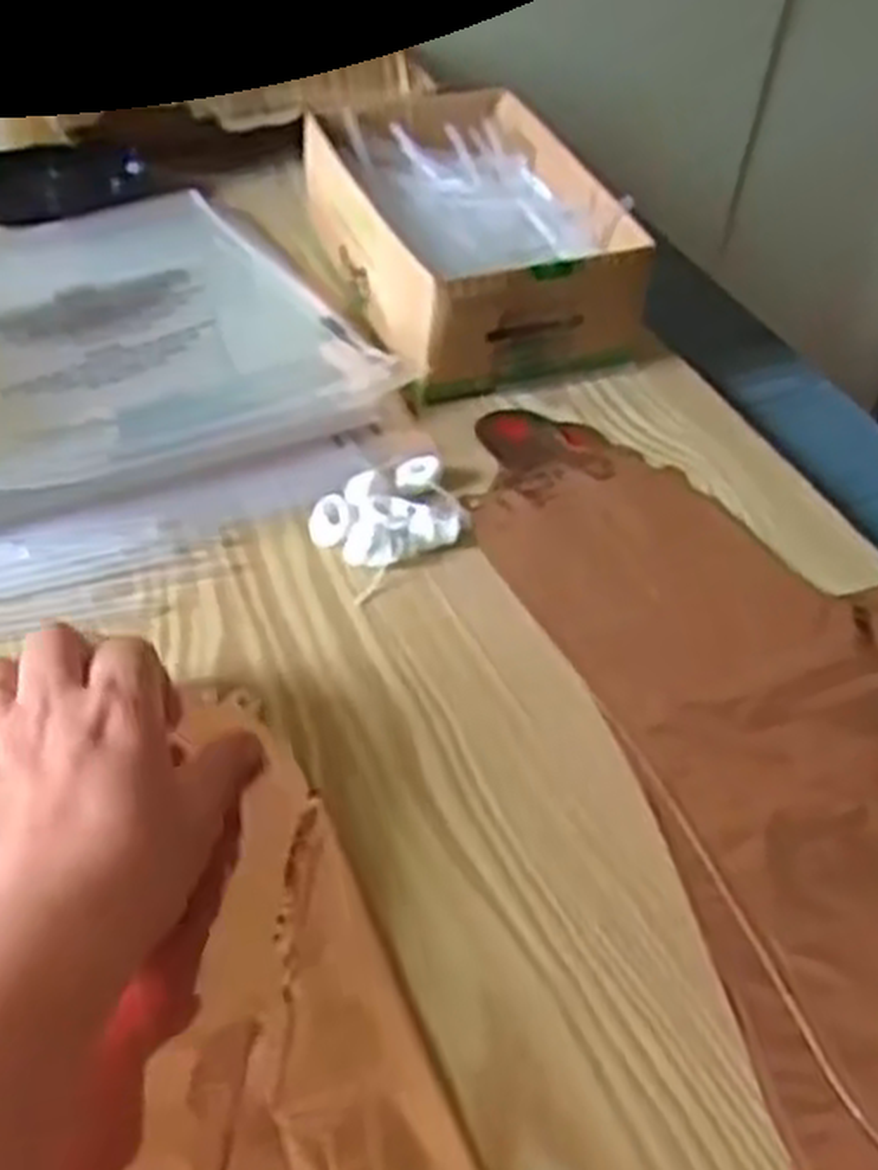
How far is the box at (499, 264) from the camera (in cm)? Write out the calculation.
Endpoints: (323, 245), (655, 245)
Real span ≈ 18.0 cm
Span in the image = 655 - 323 = 332 px
Focal length ≈ 1250 px
Distance = focal length × real span / span in the image = 1250 × 18.0 / 332 = 67.8 cm
